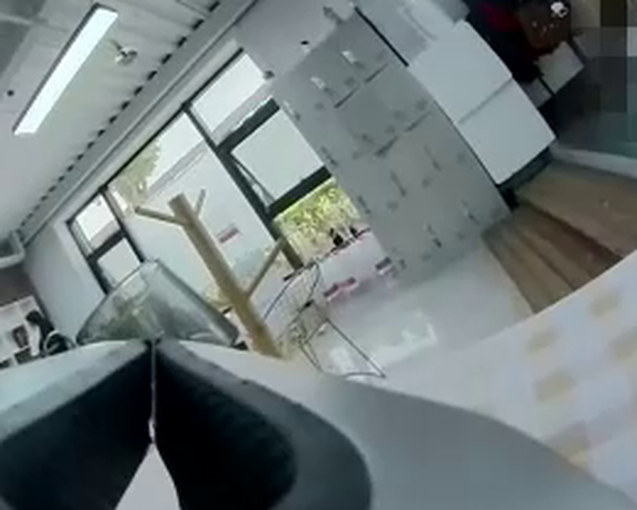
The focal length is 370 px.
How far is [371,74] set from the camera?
2.61 m

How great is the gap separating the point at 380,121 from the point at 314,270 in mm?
1475

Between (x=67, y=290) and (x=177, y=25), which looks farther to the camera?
(x=67, y=290)

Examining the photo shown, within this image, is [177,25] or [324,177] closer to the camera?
[177,25]

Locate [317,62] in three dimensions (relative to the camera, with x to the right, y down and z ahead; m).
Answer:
(0.073, -1.412, 2.635)

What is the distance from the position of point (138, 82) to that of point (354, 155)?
226.8 cm

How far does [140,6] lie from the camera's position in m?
2.17

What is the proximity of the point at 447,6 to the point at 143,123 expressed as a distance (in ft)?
10.19

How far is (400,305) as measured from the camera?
2.83 meters

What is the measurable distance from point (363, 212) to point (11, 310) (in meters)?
4.53

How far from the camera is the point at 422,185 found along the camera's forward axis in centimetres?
279.7

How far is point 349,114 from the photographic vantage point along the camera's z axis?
2.72 metres

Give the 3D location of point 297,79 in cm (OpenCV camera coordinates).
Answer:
(-8.9, -131.8, 270.3)

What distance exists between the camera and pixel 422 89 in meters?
2.59

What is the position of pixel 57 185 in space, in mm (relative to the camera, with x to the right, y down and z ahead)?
(-3237, -785, 3821)

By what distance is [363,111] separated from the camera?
2.70 metres

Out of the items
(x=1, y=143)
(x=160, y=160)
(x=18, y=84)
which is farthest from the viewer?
(x=160, y=160)

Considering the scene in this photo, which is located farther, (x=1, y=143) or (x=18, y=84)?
(x=1, y=143)

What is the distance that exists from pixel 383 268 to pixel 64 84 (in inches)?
110.13

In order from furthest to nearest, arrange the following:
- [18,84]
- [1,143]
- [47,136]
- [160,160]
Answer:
1. [160,160]
2. [47,136]
3. [1,143]
4. [18,84]

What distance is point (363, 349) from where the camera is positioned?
8.436ft

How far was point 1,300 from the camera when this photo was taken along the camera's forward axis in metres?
3.86

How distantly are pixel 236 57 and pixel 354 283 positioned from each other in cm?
247.2
